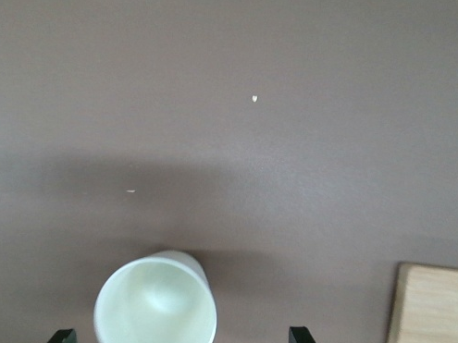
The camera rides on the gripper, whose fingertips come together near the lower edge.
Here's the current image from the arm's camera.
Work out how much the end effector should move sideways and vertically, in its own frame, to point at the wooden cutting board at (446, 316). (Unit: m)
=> 0.20 meters to the right; 0.04 meters down.
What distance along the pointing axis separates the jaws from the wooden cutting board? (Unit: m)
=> 0.11 meters.
